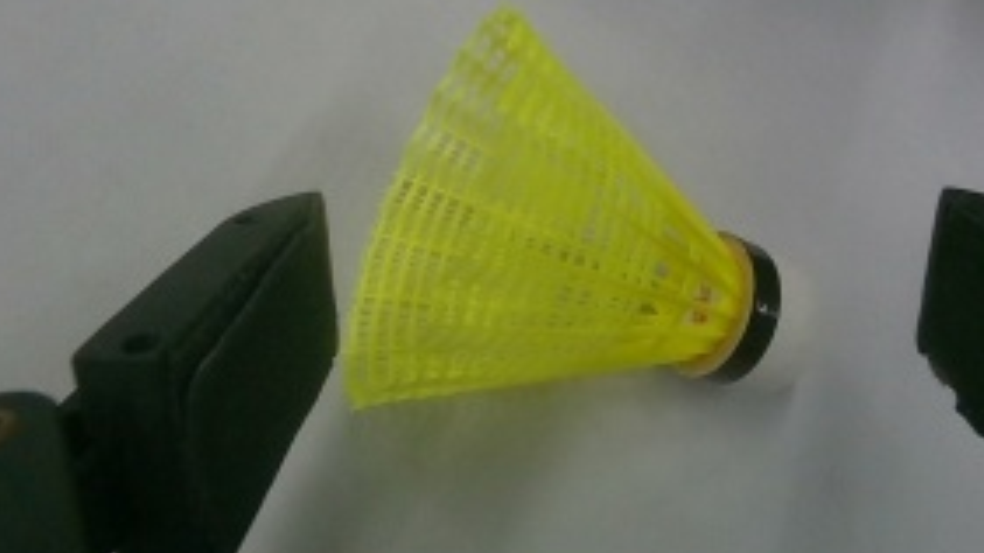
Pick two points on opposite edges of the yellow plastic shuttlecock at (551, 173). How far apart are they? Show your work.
Real span ≈ 5.2 cm
Endpoints: (543, 47), (565, 376)
Span in the image = sqrt((565 - 543)^2 + (376 - 47)^2) = 330 px
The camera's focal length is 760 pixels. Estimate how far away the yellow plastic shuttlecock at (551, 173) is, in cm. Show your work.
Depth = focal length * real span / span in the image = 760 * 5.2 / 330 = 12.0 cm
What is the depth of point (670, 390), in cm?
14.7
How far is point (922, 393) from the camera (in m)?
0.16
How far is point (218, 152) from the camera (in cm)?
14.9
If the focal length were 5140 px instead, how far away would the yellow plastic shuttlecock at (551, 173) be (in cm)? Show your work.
Depth = focal length * real span / span in the image = 5140 * 5.2 / 330 = 81.0 cm
